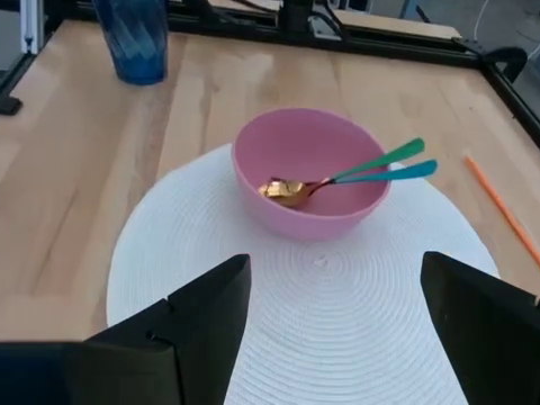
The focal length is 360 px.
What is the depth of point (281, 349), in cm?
28.9
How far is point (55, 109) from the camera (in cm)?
42.2
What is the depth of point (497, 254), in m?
0.395
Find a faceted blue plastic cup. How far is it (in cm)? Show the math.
Location: (134, 18)
Opposite edges: (107, 42), (165, 42)
Size in the image = 165 − 107 = 58 px
True size ≈ 6.8 cm
Depth = focal length × true size / size in the image = 360 × 6.8 / 58 = 42.2 cm
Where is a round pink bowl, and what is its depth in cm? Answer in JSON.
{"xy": [299, 144], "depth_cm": 39.8}
